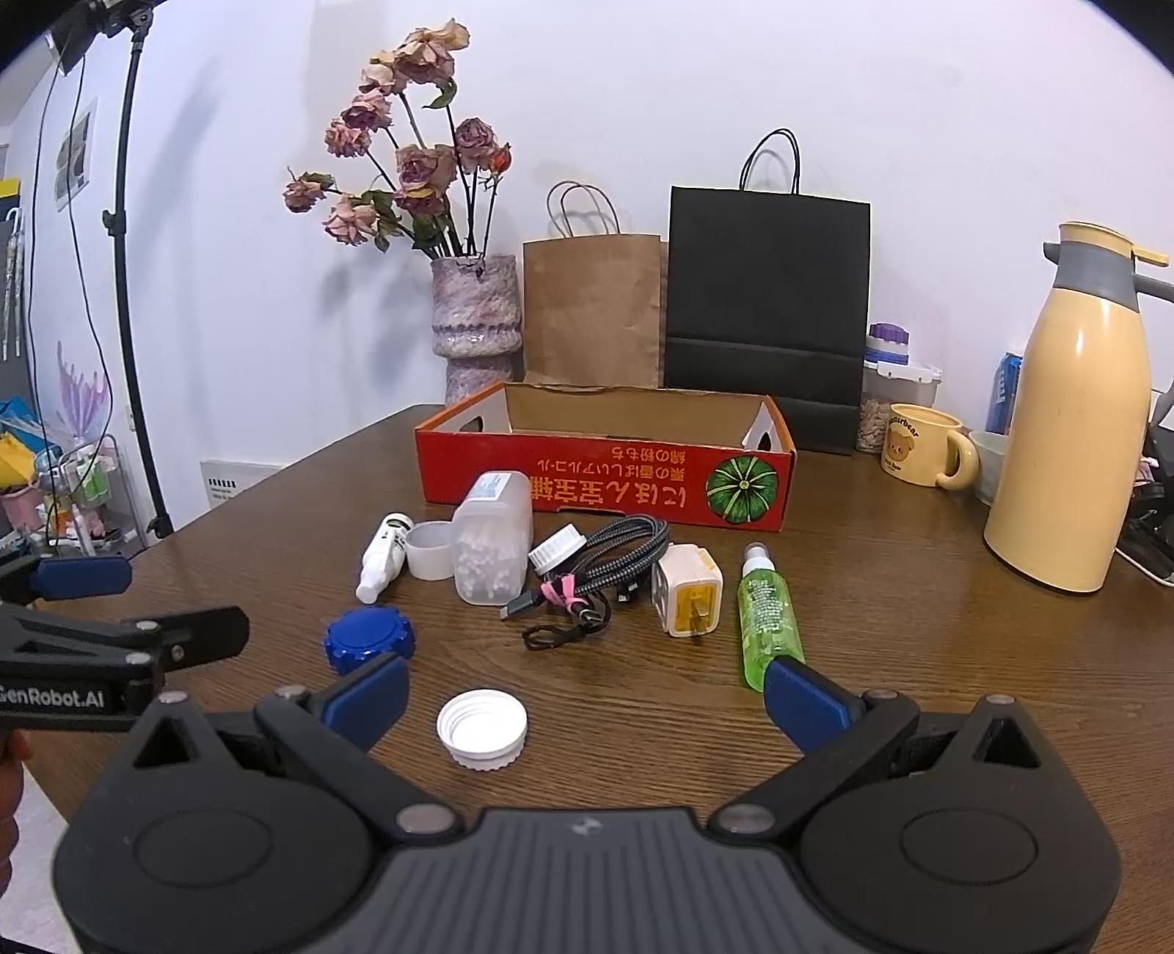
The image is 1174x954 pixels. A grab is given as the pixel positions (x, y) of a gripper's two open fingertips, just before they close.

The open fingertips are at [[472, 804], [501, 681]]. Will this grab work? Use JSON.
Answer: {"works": true}

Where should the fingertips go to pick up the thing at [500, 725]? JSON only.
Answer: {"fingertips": [[419, 746], [548, 725]]}

